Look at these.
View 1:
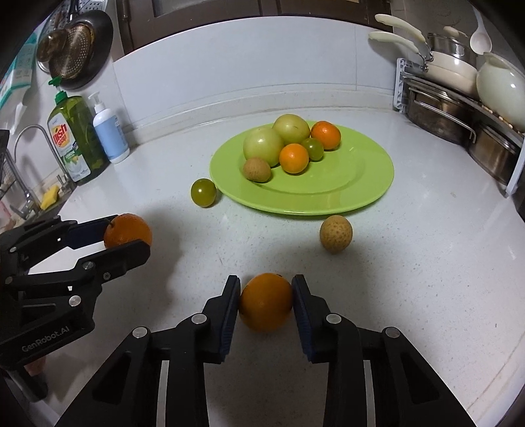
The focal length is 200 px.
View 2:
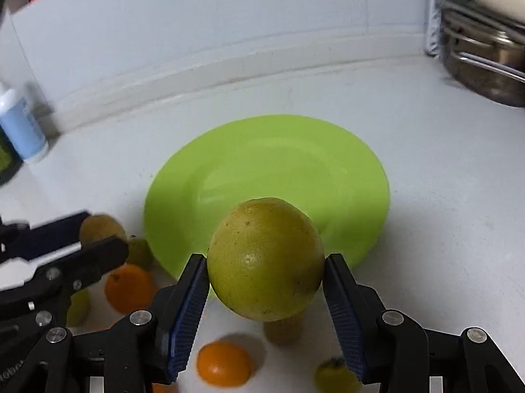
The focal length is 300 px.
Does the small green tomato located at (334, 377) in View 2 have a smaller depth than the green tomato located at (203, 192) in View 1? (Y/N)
Y
